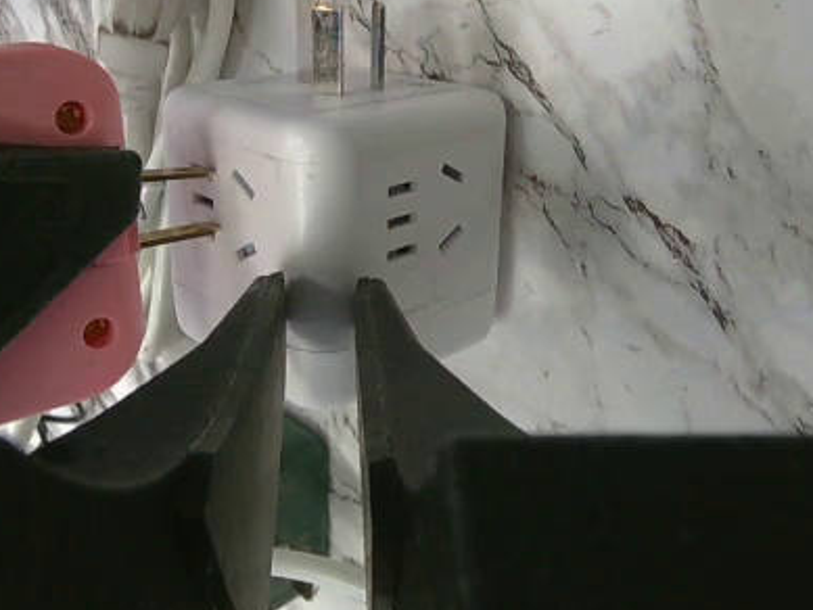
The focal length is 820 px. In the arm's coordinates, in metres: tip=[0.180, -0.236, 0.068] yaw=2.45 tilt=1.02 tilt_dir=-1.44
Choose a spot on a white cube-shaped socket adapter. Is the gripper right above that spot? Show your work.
White cube-shaped socket adapter: at (350, 184)
Spot straight below the gripper: (419, 267)
Gap right in the picture: about 0.003 m
Gap up in the picture: about 0.021 m
Picture right, in the arm's axes = (cos(yaw), sin(yaw)) = (cos(2.45), sin(2.45)) = (-0.770, 0.638)
Picture up, in the arm's axes = (-sin(yaw), cos(yaw)) = (-0.638, -0.770)
Move = gap right * picture right + gap up * picture up = 0.003 * (-0.770, 0.638) + 0.021 * (-0.638, -0.770) = (-0.016, -0.014) m
Goal = tip + move = (0.180, -0.236) + (-0.016, -0.014) = (0.164, -0.250) m
Length of the move = sqrt((-0.016)^2 + (-0.014)^2) = 0.021 m
Lined up (within 0.02 m)? 0.021 >= 0.02, so no
